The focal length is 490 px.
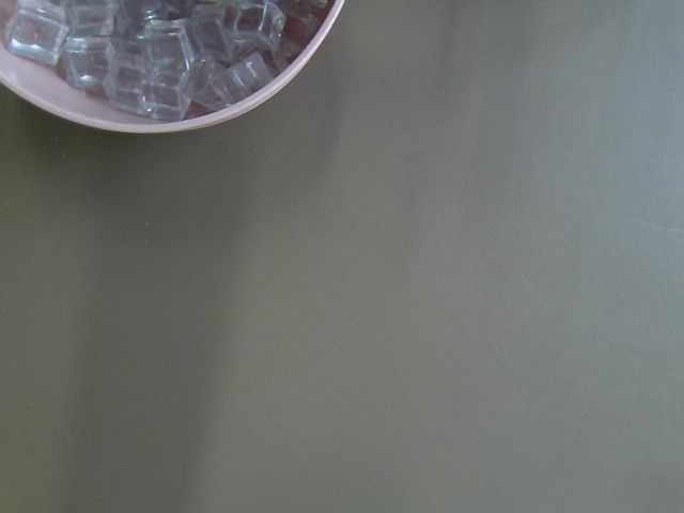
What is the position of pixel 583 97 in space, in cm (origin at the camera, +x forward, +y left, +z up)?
(32.6, -15.8, 10.4)

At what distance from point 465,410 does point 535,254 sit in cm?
11.6

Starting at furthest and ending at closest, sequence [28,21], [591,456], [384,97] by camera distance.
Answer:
[591,456] > [384,97] > [28,21]

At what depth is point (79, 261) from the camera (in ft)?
1.053

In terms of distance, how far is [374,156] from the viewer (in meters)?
0.323

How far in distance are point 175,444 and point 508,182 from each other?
0.283 meters

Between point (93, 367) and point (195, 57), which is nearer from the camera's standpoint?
point (195, 57)

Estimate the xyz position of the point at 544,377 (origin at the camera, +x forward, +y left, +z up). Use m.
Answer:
(0.338, -0.137, -0.084)

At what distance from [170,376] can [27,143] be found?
176 millimetres

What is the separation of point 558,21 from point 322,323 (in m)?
0.251

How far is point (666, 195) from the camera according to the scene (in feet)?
1.091

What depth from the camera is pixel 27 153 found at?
12.41 inches

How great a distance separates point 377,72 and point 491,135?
85 mm

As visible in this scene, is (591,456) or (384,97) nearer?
(384,97)

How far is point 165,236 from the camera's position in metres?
0.322

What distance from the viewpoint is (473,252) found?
1.083 ft

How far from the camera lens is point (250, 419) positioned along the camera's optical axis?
1.090 ft

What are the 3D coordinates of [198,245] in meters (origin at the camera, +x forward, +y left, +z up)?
(0.323, 0.095, 0.006)

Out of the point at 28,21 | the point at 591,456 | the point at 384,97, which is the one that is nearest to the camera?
the point at 28,21

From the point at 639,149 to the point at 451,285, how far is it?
0.155m

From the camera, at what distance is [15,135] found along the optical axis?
1.030 feet

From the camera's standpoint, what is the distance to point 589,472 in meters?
0.344
